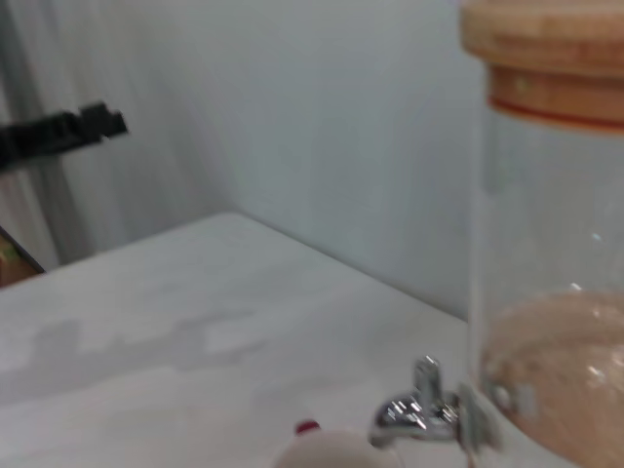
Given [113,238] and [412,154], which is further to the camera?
[113,238]

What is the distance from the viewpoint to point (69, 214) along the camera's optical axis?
1.616m

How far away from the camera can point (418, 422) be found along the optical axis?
290 millimetres

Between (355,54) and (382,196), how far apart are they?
0.491ft

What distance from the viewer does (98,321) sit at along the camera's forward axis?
2.264 feet

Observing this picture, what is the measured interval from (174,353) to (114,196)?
76.9 centimetres

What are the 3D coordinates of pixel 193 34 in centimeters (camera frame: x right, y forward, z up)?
(-16.9, 80.6, 27.2)

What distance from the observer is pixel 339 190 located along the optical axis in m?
0.691

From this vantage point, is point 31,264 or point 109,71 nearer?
point 109,71

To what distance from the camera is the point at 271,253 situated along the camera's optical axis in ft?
2.602

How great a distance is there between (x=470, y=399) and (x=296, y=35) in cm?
47.4

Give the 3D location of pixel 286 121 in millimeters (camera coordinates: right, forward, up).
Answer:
(-39, 718, 139)

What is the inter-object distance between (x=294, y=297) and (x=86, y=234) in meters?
1.065

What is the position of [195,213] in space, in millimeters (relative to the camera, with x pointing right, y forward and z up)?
(-212, 1019, 39)

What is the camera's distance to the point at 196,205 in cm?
100.4

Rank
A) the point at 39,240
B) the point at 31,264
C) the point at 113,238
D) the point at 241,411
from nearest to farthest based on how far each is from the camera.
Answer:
the point at 241,411 → the point at 113,238 → the point at 39,240 → the point at 31,264

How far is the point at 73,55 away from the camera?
1.167m

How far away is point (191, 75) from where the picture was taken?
0.853 metres

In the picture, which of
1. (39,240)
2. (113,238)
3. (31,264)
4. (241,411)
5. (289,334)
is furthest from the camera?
(31,264)

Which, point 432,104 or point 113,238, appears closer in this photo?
point 432,104

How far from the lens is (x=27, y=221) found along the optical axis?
205.8cm

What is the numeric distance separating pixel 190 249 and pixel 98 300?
5.74 inches

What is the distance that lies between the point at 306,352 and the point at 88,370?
225 mm
